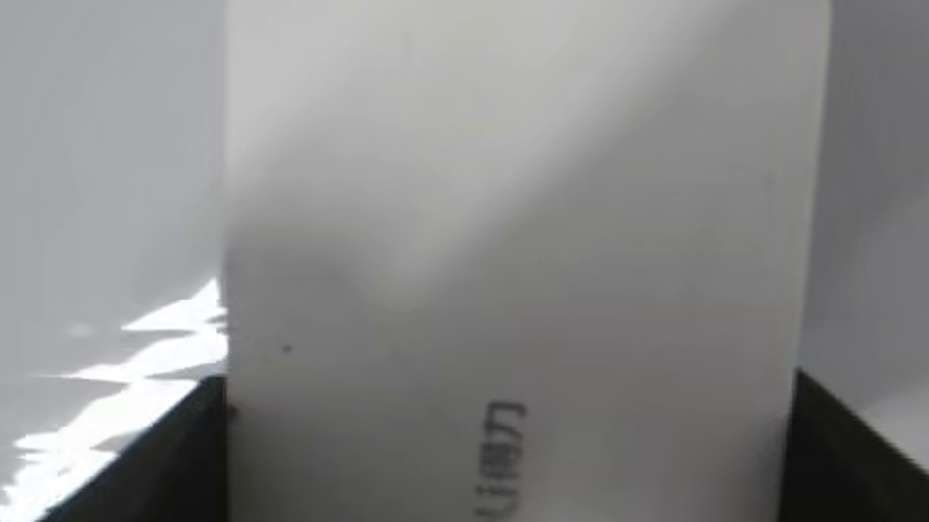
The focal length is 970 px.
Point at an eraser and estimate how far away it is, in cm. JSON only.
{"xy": [525, 247], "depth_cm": 9.9}
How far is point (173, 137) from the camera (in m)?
0.137
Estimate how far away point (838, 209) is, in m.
0.137
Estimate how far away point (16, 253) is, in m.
0.141
